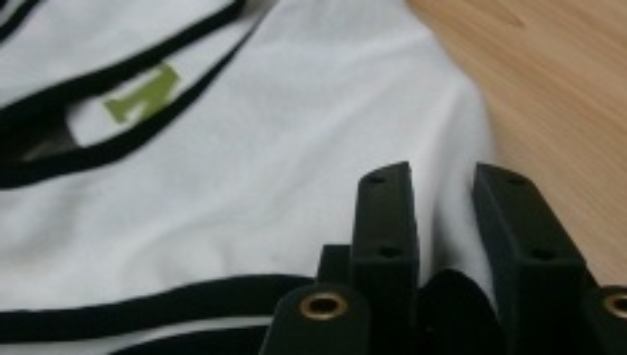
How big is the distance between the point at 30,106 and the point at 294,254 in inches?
4.06

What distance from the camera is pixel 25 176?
0.16 meters

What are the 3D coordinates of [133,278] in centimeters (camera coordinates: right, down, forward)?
(-3.9, 2.2, 13.6)

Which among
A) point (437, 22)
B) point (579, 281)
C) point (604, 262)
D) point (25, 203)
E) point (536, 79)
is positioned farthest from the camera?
point (437, 22)

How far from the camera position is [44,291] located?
0.14 meters

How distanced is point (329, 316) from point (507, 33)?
0.15 meters

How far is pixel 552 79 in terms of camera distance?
0.17 metres

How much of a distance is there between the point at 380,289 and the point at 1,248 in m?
0.10

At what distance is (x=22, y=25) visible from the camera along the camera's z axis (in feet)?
0.73

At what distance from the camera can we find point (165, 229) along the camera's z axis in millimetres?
151

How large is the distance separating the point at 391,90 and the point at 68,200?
0.09 m

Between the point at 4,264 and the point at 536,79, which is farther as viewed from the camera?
the point at 536,79

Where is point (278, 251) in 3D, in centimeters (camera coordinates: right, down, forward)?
(-0.8, 1.7, 13.9)

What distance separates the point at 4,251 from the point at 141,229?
0.097ft

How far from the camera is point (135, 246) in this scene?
14.7cm

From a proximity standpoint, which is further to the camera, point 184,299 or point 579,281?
point 184,299

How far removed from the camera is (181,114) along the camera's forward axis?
17.9 centimetres

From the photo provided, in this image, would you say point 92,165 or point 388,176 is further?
point 92,165

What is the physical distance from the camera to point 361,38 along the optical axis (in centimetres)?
18.3

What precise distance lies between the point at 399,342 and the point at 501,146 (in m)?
0.10

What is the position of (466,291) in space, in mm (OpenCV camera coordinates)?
(22, 17, 83)

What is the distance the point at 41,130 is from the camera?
0.19 m

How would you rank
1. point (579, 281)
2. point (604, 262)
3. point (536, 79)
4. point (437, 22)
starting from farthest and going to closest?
point (437, 22)
point (536, 79)
point (604, 262)
point (579, 281)
